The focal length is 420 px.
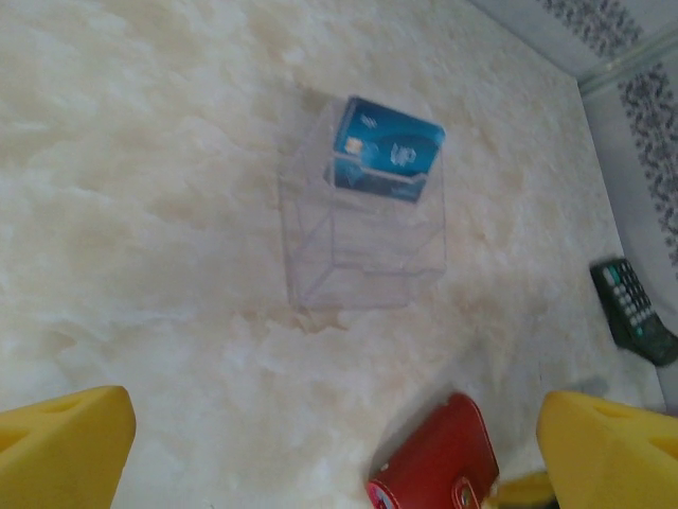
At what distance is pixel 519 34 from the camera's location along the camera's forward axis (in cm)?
66.1

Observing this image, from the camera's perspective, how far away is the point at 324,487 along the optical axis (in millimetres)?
248

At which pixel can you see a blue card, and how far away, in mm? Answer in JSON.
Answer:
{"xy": [387, 148], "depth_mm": 278}

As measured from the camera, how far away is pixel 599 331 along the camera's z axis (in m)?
0.523

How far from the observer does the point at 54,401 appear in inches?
3.26

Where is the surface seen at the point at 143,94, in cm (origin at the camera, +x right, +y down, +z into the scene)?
(-11.2, -9.7, 24.6)

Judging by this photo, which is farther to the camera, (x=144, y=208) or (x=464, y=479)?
(x=464, y=479)

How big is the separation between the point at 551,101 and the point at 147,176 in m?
0.631

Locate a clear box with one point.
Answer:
(360, 239)

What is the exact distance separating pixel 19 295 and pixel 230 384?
0.110 m

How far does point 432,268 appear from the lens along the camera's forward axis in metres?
0.360

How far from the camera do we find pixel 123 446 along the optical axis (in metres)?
0.091

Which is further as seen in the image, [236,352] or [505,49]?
[505,49]

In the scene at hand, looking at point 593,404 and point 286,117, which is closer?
point 593,404

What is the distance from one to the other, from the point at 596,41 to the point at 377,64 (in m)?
0.538

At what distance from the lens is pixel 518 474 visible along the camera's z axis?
35.7 centimetres

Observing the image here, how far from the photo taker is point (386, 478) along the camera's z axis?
25.7 centimetres

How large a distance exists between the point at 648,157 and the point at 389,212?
2.053ft

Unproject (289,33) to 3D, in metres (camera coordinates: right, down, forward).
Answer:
(-0.034, -0.180, 0.333)
